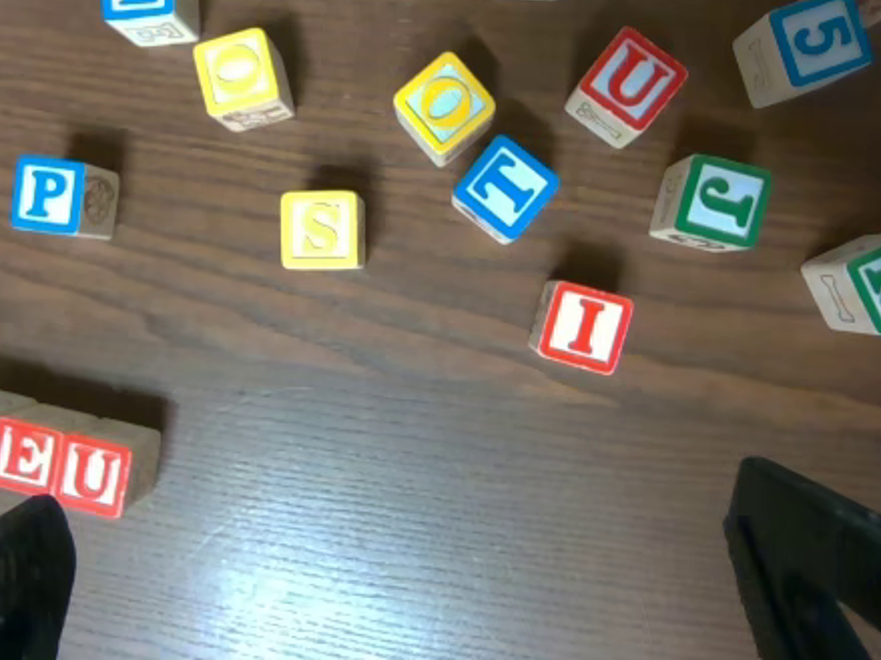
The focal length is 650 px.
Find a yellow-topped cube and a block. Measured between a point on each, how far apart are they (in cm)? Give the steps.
Yellow-topped cube: pixel (239, 61), depth ~ 25.6 cm
Block: pixel (633, 81), depth ~ 24.2 cm
Gap across the image ~ 15.0 cm
Depth gap = 25.6 - 24.2 = 1.4 cm
Total distance = sqrt(gap across the image**2 + depth gap**2) = sqrt(15.0**2 + 1.4**2) = 15.1 cm
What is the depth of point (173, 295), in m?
0.29
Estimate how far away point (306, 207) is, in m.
0.26
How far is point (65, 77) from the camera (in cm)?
29.5
